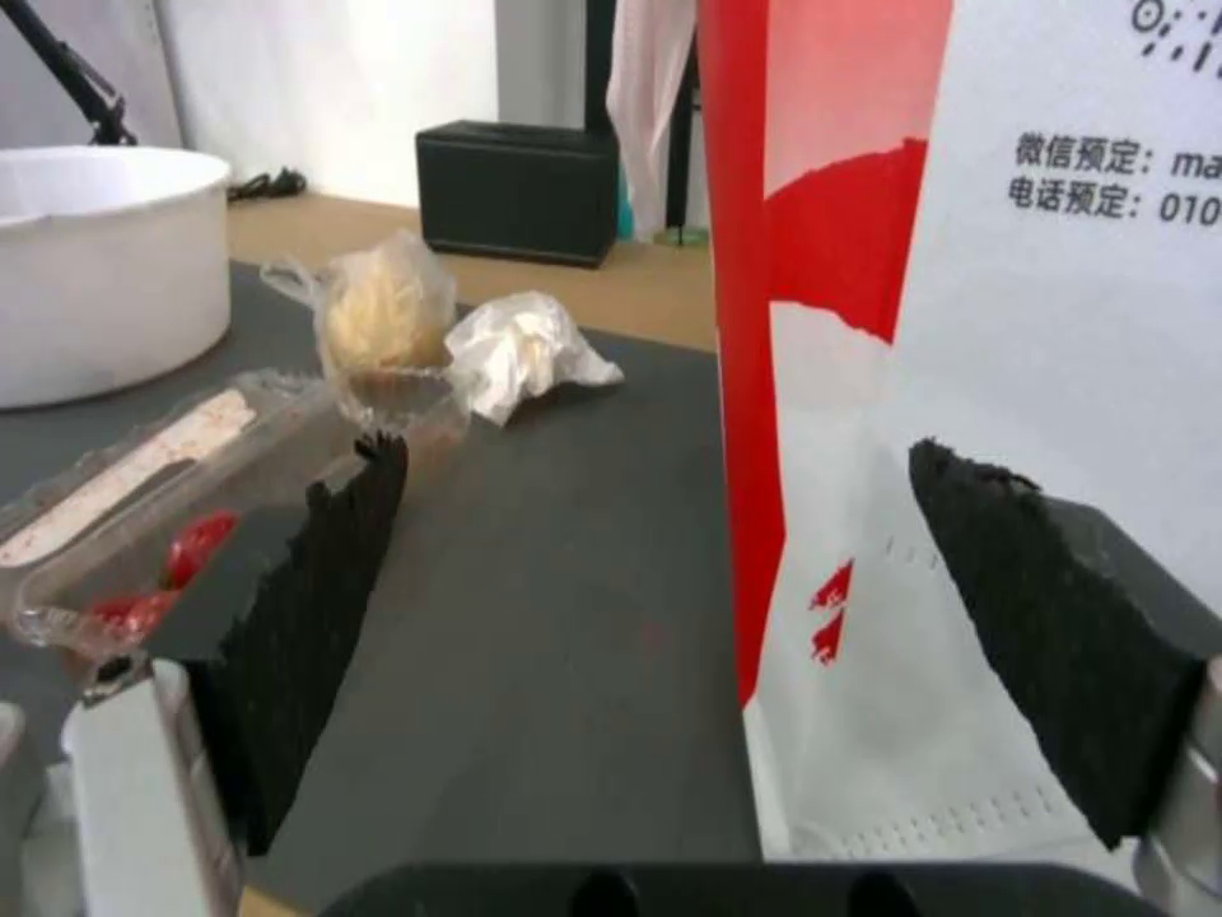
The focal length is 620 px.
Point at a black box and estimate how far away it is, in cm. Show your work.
Location: (523, 192)
Endpoints: (419, 181), (616, 202)
Apparent span = √((616 − 419)² + (202 − 181)²) = 198 px
Real span ≈ 21.3 cm
Distance = focal length × real span / apparent span = 620 × 21.3 / 198 = 66.7 cm
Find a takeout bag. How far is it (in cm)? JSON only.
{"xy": [965, 192], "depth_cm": 12.3}
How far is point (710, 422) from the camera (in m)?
0.421
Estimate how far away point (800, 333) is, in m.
0.156
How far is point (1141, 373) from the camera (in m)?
0.118
